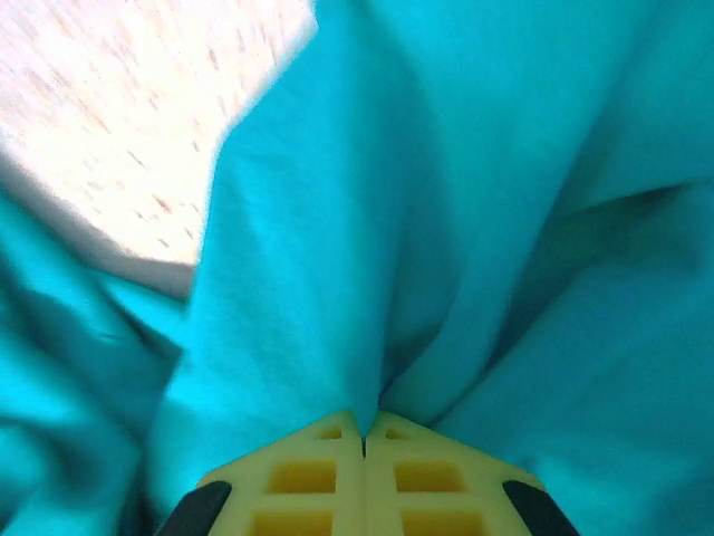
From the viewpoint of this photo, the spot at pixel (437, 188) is 11cm away.
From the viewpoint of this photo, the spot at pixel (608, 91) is 11cm away.
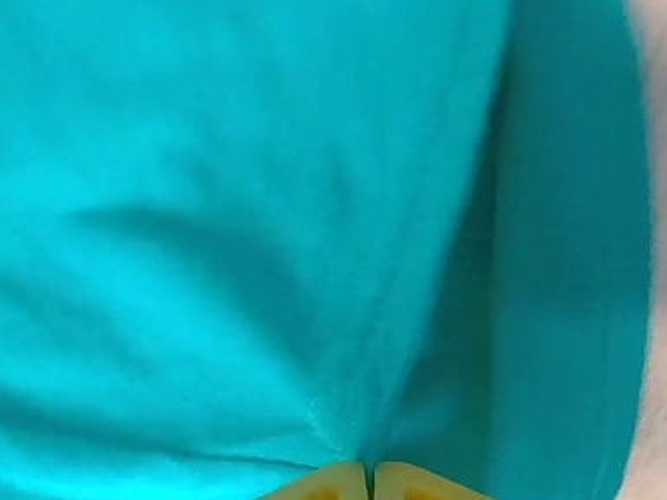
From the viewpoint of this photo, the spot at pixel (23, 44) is 28cm away.
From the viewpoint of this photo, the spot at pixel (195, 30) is 25cm away.
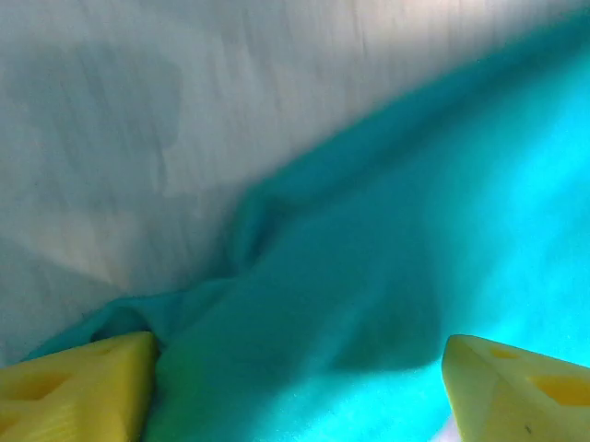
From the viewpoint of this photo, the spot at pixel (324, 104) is 10cm away.
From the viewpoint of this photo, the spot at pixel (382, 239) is 10cm away.
